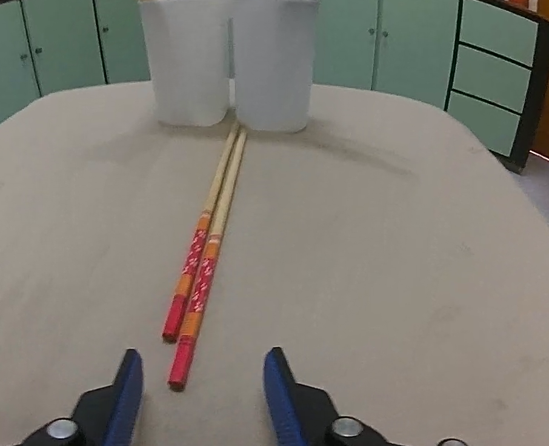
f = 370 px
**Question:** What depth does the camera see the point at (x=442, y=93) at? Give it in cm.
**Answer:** 157.0

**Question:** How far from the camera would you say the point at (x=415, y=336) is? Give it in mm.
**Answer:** 155

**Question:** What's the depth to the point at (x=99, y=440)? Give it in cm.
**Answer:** 6.7

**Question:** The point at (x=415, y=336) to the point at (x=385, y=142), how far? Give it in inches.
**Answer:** 8.5

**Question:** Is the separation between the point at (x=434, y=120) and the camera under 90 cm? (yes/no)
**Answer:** yes

